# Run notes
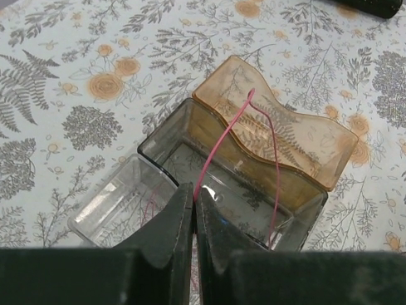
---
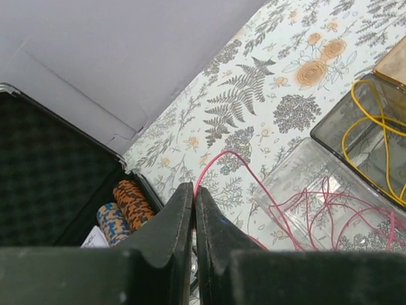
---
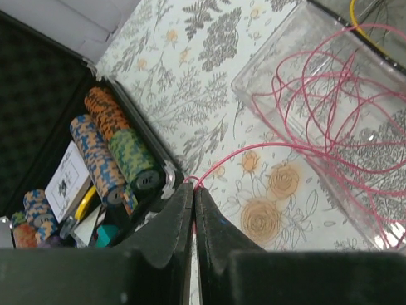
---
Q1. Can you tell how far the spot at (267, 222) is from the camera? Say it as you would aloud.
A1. eleven inches

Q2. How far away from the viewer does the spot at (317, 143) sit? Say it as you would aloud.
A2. eleven inches

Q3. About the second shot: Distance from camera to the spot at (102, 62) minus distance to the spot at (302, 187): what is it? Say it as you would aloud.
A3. five inches

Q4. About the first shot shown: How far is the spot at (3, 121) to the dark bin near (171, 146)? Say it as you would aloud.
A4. seven inches

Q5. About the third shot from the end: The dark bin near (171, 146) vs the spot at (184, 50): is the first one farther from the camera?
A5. no

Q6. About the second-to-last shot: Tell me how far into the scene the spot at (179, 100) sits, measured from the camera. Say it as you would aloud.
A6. twenty-two inches

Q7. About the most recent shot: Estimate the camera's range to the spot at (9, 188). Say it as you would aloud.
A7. nineteen inches

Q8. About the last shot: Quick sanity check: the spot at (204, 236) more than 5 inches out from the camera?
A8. no

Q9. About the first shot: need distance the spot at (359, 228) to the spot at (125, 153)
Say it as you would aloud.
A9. eleven inches

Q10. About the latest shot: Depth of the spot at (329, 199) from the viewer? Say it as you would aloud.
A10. ten inches

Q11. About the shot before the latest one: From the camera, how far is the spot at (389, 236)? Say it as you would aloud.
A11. twelve inches

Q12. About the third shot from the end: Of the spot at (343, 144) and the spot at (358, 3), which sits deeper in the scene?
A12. the spot at (358, 3)

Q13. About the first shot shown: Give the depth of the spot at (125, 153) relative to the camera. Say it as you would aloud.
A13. fourteen inches

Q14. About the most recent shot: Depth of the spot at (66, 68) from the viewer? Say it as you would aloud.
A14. seventeen inches

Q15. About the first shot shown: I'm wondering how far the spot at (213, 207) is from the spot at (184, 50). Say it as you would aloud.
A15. fourteen inches

